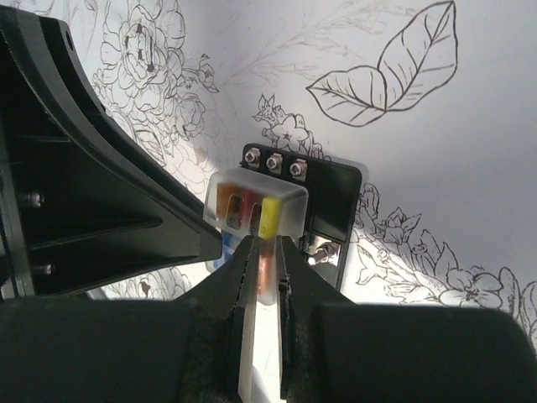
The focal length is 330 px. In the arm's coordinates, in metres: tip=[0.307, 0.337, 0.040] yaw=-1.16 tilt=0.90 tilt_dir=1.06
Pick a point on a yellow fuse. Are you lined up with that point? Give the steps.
Yellow fuse: pixel (271, 205)
Spot straight below the gripper: (266, 240)
Error right in the picture ≈ 0.002 m
Error up in the picture ≈ 0.018 m
Picture right, in the arm's axes = (cos(yaw), sin(yaw)) = (cos(-1.16), sin(-1.16)) = (0.399, -0.917)
Picture up, in the arm's axes = (-sin(yaw), cos(yaw)) = (0.917, 0.399)
Move = error right × picture right + error up × picture up = 0.002 × (0.399, -0.917) + 0.018 × (0.917, 0.399) = (0.017, 0.005) m
Target = tip + move = (0.307, 0.337) + (0.017, 0.005) = (0.324, 0.342) m
Distance to move = √(0.017² + 0.005²) = 0.018 m
Lined up (within 0.02 m)? 0.018 < 0.02, so yes
